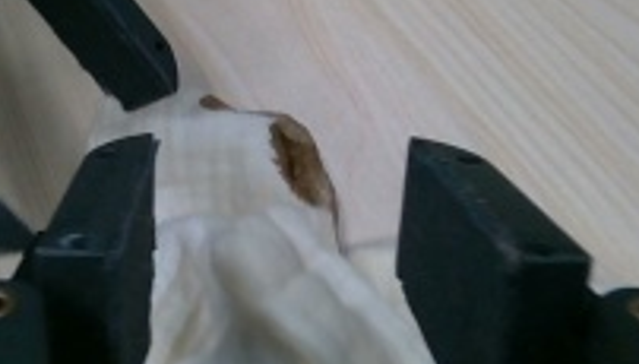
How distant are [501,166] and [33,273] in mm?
173

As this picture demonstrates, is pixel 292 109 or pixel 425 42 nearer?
pixel 292 109

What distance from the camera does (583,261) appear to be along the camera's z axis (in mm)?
72

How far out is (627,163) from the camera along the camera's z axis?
224mm

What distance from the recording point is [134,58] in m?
0.164

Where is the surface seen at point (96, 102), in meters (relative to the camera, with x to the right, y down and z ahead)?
(-0.072, -0.025, 0.214)

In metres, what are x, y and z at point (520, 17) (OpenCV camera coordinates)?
(0.070, -0.059, 0.254)

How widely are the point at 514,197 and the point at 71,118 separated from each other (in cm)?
16.2

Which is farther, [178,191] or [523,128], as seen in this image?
[523,128]

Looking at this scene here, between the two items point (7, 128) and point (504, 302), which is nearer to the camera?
point (504, 302)

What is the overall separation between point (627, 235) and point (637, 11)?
0.096 metres

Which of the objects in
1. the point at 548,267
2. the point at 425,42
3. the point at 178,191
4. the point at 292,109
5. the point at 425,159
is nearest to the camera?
the point at 548,267

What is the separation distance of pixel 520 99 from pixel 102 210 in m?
0.184

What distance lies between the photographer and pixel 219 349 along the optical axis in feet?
0.407

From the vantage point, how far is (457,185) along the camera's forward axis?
87 mm

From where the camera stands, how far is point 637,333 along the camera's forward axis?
0.224 feet

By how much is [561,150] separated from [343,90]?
0.069m

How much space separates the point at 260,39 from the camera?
0.773ft

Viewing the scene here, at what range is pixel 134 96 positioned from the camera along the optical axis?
0.174 m

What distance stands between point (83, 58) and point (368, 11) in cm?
11.4

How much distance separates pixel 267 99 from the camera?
22.2cm

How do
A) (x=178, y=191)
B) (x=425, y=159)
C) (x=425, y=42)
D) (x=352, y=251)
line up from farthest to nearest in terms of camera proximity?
(x=425, y=42)
(x=352, y=251)
(x=178, y=191)
(x=425, y=159)

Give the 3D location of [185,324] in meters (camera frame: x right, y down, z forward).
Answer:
(-0.026, 0.027, 0.130)
